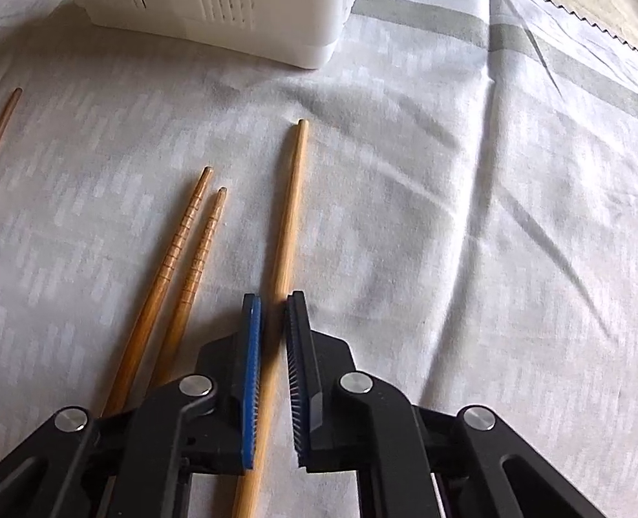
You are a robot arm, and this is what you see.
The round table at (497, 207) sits 5.7 inches from the camera.
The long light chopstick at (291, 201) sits 5.4 inches from the camera.
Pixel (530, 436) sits 4.9 inches from the camera.
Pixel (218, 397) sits 3.1 inches from the camera.
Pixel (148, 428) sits 2.5 inches from the camera.
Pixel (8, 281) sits 4.9 inches from the camera.
